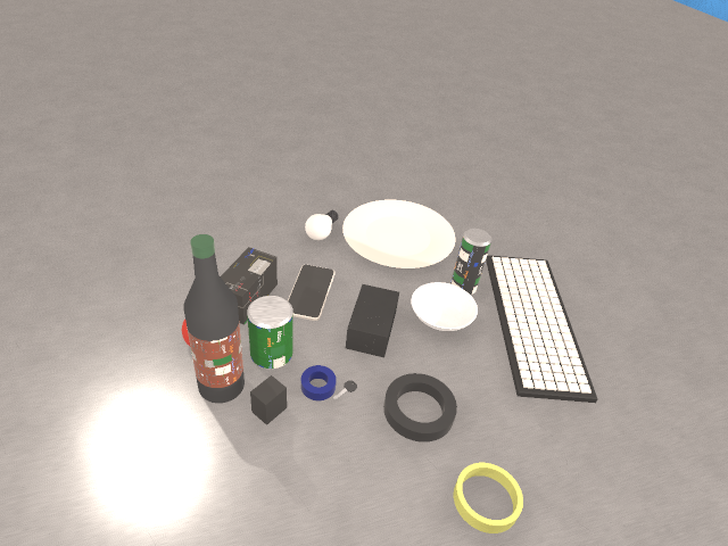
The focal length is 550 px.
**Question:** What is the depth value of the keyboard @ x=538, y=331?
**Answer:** About 1031 millimetres.

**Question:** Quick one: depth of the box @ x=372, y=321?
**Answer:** About 959 millimetres.

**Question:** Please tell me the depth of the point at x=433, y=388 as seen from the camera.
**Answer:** About 904 millimetres.

